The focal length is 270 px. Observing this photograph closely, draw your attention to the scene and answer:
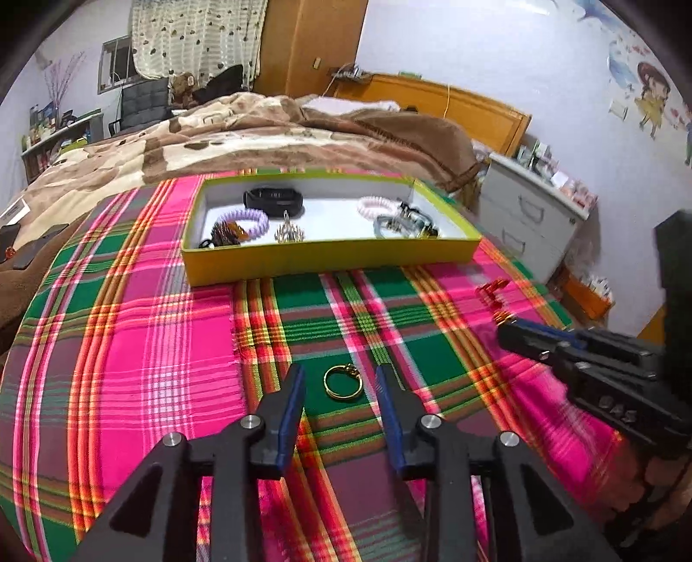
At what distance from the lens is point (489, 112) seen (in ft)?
2.988

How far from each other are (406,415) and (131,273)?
0.237 m

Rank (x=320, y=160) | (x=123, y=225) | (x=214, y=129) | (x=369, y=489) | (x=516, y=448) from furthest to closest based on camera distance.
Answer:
(x=214, y=129)
(x=320, y=160)
(x=123, y=225)
(x=369, y=489)
(x=516, y=448)

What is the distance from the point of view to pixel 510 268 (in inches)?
11.31

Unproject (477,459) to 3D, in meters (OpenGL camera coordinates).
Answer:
(0.042, -0.049, -0.064)

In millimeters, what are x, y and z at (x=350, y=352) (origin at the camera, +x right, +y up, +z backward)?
(5, -32, -168)

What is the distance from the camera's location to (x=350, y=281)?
0.707ft

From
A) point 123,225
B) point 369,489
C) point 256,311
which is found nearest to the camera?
point 369,489

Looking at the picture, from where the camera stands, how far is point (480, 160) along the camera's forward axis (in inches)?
33.56

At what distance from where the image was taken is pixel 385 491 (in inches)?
4.28

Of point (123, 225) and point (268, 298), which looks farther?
point (123, 225)

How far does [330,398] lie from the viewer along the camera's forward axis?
5.64 inches

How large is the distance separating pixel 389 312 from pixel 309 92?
82.66 inches

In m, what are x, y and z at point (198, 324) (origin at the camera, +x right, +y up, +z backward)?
(-0.097, -0.015, -0.160)

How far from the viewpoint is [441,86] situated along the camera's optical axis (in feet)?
3.426

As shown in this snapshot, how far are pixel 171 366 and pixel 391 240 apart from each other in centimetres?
18.7

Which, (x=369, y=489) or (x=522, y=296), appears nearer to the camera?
(x=369, y=489)

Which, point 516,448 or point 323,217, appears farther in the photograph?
point 323,217

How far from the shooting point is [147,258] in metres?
0.194

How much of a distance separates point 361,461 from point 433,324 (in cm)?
11.8

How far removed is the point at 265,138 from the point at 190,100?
165.2cm

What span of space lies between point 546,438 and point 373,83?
204.3 cm

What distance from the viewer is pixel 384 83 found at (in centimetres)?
131.4
